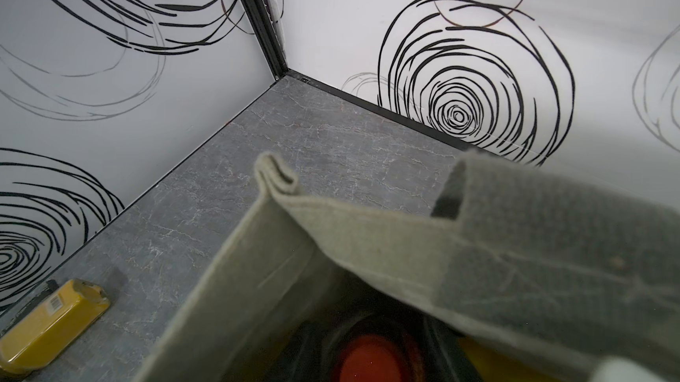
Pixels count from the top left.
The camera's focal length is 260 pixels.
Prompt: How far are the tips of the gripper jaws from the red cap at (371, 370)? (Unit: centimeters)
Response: ~1.3 centimetres

